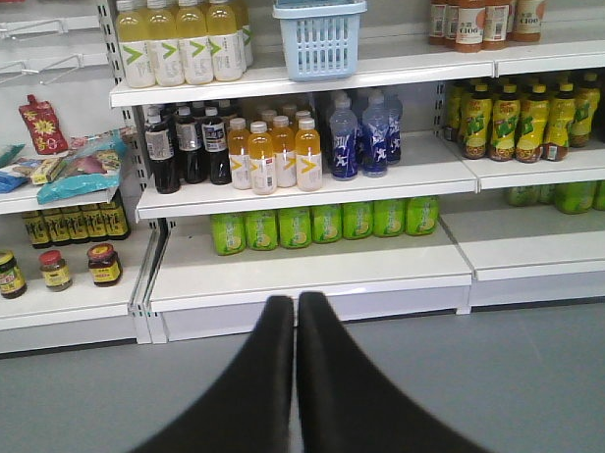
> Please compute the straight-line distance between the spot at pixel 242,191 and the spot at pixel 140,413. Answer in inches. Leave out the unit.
23.6
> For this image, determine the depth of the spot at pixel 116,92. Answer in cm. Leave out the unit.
107.9
